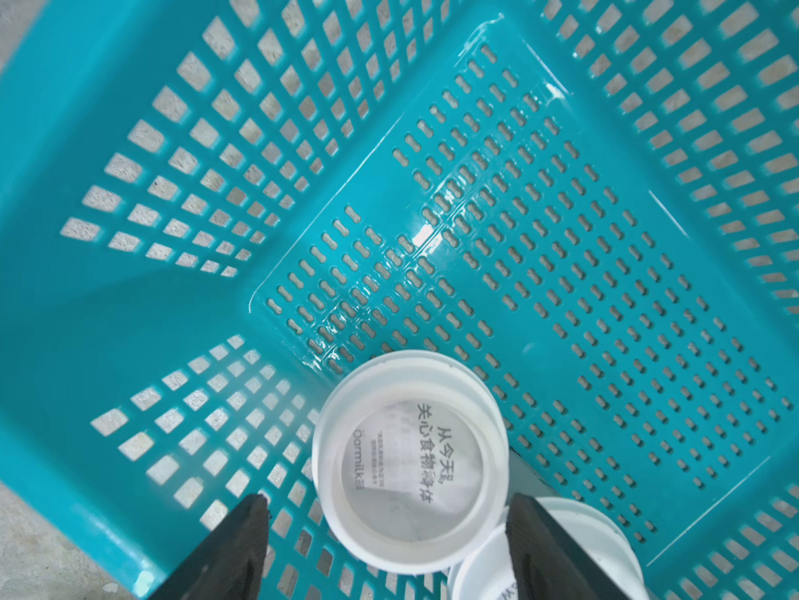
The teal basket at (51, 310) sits 11.4 cm from the gripper's fingertips.
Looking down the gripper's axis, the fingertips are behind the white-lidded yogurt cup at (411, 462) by 2.1 cm.
